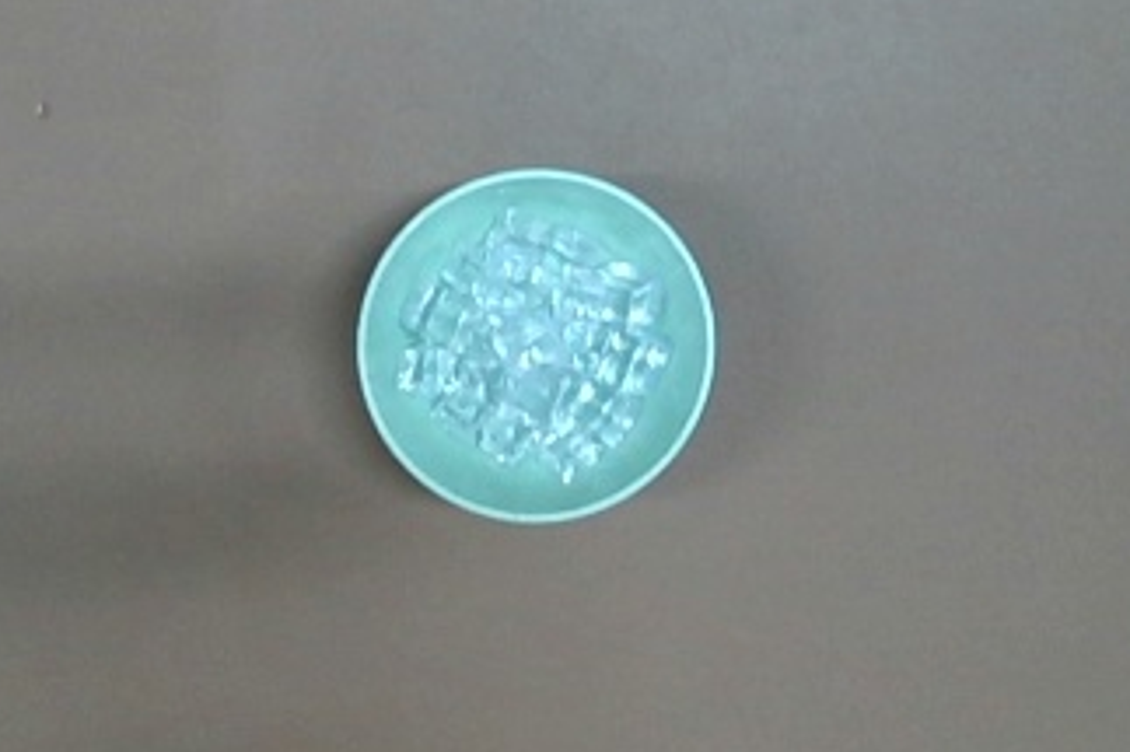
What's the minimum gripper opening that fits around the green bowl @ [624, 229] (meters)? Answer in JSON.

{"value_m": 0.139}

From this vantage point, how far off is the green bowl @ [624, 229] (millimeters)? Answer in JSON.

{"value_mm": 536}

